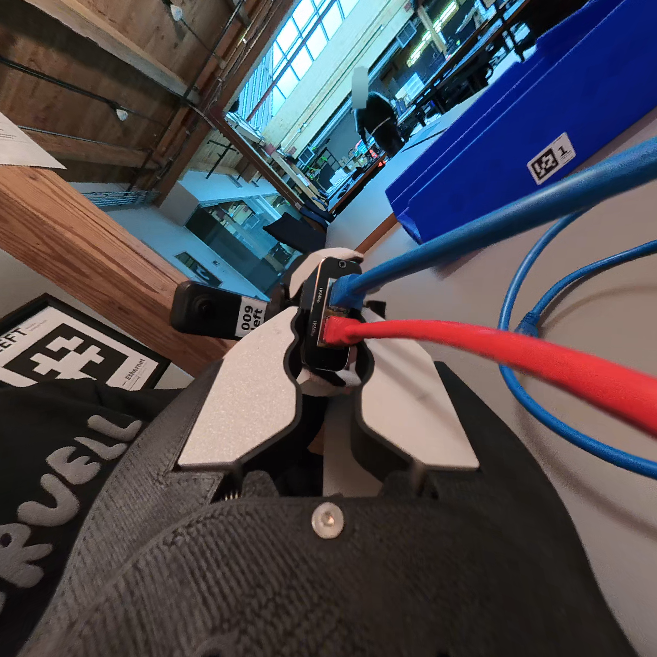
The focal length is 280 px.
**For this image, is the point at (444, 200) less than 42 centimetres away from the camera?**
yes

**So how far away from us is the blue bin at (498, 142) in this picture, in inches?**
11.2 inches from the camera.

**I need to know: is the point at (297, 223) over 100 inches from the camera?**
no

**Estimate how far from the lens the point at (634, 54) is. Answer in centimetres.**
The depth is 25.0 centimetres.

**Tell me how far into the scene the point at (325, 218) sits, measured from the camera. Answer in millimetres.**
Depth: 3013 millimetres.

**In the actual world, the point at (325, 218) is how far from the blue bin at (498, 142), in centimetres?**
About 291.4 centimetres, straight-line.

